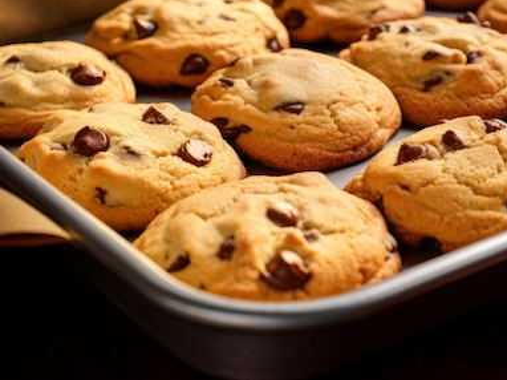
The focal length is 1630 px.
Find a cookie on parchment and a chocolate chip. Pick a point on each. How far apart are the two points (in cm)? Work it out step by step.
Cookie on parchment: at (272, 241), depth ~ 46.1 cm
Chocolate chip: at (286, 271), depth ~ 45.0 cm
Difference in the image plane ~ 0.9 cm
Depth difference = 46.1 - 45.0 = 1.1 cm
Total distance = sqrt(difference in the image plane**2 + depth difference**2) = sqrt(0.9**2 + 1.1**2) = 1.4 cm
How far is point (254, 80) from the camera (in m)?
0.579
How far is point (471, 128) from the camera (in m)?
0.530
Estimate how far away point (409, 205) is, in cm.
49.9
